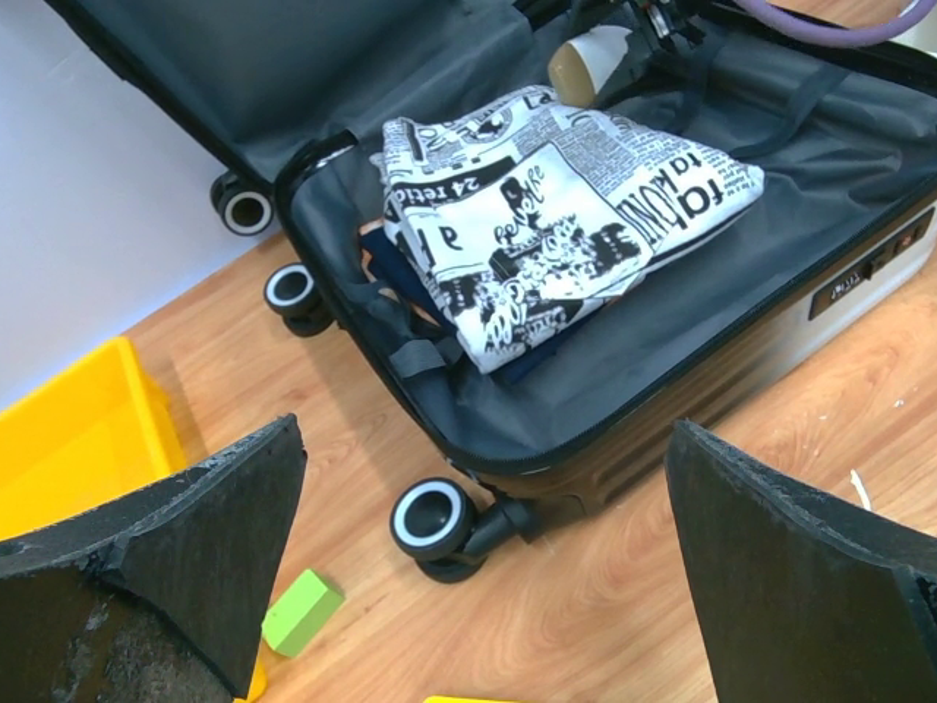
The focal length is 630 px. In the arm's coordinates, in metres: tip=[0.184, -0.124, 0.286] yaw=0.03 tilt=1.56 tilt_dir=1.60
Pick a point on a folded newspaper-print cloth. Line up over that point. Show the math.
Folded newspaper-print cloth: at (562, 205)
Spot straight below the gripper: (634, 680)
Gap right in the picture ~ 0.002 m
Gap up in the picture ~ 0.293 m
Picture right, in the arm's axes = (cos(yaw), sin(yaw)) = (cos(0.03), sin(0.03)) = (1.000, 0.030)
Picture up, in the arm's axes = (-sin(yaw), cos(yaw)) = (-0.030, 1.000)
Move = gap right * picture right + gap up * picture up = 0.002 * (1.000, 0.030) + 0.293 * (-0.030, 1.000) = (-0.007, 0.293) m
New position = tip + move = (0.184, -0.124) + (-0.007, 0.293) = (0.177, 0.169) m
Distance to move = sqrt((-0.007)**2 + 0.293**2) = 0.293 m
Lined up before the move (within 0.02 m)? 0.293 >= 0.02, so no
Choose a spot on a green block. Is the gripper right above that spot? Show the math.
Green block: at (300, 609)
Spot straight below the gripper: (634, 680)
Gap right in the picture ~ -0.208 m
Gap up in the picture ~ 0.048 m
Picture right, in the arm's axes = (cos(yaw), sin(yaw)) = (cos(0.03), sin(0.03)) = (1.000, 0.030)
Picture up, in the arm's axes = (-sin(yaw), cos(yaw)) = (-0.030, 1.000)
Move = gap right * picture right + gap up * picture up = -0.208 * (1.000, 0.030) + 0.048 * (-0.030, 1.000) = (-0.209, 0.042) m
New position = tip + move = (0.184, -0.124) + (-0.209, 0.042) = (-0.025, -0.082) m
Distance to move = sqrt((-0.209)**2 + 0.042**2) = 0.213 m
Lined up (within 0.02 m)? 0.213 >= 0.02, so no
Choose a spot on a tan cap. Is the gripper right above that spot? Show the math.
Tan cap: at (584, 60)
Spot straight below the gripper: (634, 680)
Gap right in the picture ~ 0.036 m, ignoring height (the point only appears left of the landing spot because of the viewpoint)
Gap up in the picture ~ 0.410 m
Picture right, in the arm's axes = (cos(yaw), sin(yaw)) = (cos(0.03), sin(0.03)) = (1.000, 0.030)
Picture up, in the arm's axes = (-sin(yaw), cos(yaw)) = (-0.030, 1.000)
Move = gap right * picture right + gap up * picture up = 0.036 * (1.000, 0.030) + 0.410 * (-0.030, 1.000) = (0.024, 0.411) m
New position = tip + move = (0.184, -0.124) + (0.024, 0.411) = (0.208, 0.287) m
Distance to move = sqrt(0.024**2 + 0.411**2) = 0.412 m
Lined up (within 0.02 m)? 0.412 >= 0.02, so no
